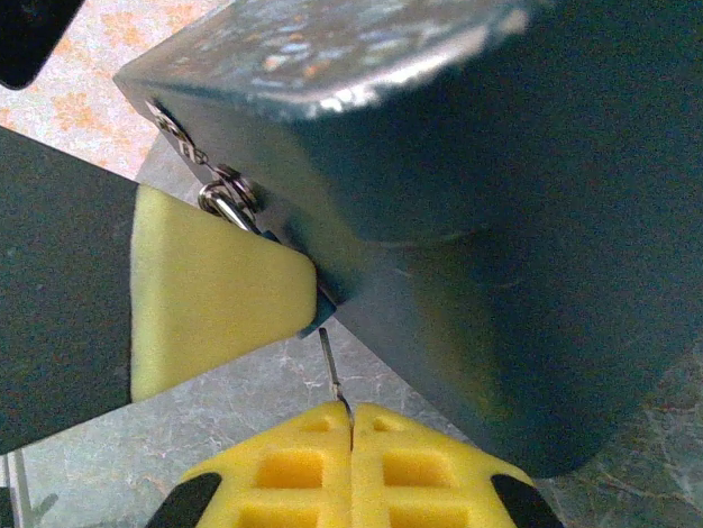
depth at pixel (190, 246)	7.6 centimetres.
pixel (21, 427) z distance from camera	6.5 centimetres.
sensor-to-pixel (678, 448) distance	10.0 centimetres.
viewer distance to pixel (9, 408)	6.5 centimetres.
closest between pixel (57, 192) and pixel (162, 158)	Pixel (57, 192).
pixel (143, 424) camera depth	29.0 centimetres.
